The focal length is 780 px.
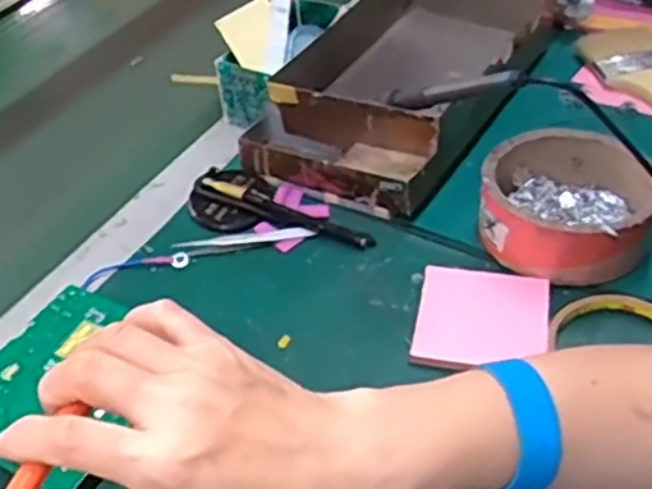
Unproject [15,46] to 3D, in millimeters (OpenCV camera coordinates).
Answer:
(-360, -229, 889)

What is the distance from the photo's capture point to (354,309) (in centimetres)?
55.1

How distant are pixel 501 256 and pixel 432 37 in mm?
285

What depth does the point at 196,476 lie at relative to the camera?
0.830 ft

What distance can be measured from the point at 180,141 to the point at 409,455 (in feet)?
1.63

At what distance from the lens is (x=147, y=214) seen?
2.090 feet

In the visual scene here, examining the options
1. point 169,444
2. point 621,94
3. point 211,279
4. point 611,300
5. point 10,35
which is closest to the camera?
point 169,444

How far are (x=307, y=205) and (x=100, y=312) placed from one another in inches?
7.47

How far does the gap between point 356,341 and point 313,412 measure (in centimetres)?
25.3

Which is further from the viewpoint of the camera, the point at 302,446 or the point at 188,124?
the point at 188,124

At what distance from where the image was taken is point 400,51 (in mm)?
758

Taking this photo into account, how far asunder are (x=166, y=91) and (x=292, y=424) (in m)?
0.58

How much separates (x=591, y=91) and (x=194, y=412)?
0.60 metres

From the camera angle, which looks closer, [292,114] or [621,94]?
[292,114]

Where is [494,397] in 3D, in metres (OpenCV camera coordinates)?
(0.066, 0.060, 0.307)

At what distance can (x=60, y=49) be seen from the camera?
35.02 inches

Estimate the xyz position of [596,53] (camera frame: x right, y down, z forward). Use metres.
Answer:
(0.268, -0.189, 0.779)

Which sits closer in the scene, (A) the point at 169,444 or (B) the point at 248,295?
(A) the point at 169,444

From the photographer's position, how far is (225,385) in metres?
0.28

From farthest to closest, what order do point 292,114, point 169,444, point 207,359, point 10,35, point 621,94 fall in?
point 10,35, point 621,94, point 292,114, point 207,359, point 169,444

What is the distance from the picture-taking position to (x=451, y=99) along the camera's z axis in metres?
0.60

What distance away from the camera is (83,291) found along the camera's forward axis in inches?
21.39

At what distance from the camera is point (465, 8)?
2.731 feet
